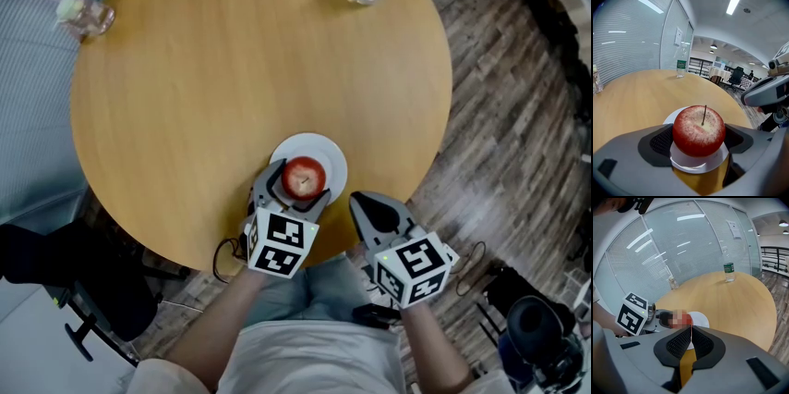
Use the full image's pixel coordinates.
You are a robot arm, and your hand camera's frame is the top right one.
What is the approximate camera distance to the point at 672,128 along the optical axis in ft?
0.29

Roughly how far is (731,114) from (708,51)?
491.9 centimetres

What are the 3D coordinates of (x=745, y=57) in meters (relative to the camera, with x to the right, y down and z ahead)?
(4.125, -3.248, 2.758)

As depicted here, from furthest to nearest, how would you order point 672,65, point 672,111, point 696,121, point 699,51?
1. point 699,51
2. point 672,65
3. point 672,111
4. point 696,121

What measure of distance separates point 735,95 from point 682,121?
8.431 feet

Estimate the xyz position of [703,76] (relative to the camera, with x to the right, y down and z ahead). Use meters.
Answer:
(0.656, -1.236, 3.044)

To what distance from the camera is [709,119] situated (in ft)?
0.26

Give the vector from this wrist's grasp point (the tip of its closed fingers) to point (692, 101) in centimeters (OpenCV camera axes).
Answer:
(-1.8, -3.9, 9.7)

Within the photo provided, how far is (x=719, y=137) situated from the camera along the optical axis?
2.51 inches

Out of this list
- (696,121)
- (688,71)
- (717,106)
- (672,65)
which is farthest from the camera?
(688,71)

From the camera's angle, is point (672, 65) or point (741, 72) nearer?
point (672, 65)

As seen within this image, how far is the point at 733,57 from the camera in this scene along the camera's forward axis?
3129mm

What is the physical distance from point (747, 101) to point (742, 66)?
5644mm

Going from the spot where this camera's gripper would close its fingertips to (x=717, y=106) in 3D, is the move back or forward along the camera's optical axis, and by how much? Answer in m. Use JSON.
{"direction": "forward", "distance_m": 0.090}

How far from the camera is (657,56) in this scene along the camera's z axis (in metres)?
0.86

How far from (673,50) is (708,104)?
170.9cm

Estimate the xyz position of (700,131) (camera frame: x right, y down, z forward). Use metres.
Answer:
(0.012, 0.043, 0.067)

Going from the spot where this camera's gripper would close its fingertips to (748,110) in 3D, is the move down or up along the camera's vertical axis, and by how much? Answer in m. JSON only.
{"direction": "down", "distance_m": 0.355}

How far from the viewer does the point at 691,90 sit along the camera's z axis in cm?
27.1

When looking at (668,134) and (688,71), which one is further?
(688,71)

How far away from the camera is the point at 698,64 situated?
9.852 feet

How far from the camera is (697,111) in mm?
88

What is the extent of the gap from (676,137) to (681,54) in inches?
17.05

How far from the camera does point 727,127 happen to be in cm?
7.3

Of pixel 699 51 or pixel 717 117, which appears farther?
pixel 699 51

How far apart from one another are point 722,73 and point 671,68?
65.40 inches

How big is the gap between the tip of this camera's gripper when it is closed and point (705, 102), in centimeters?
11.2
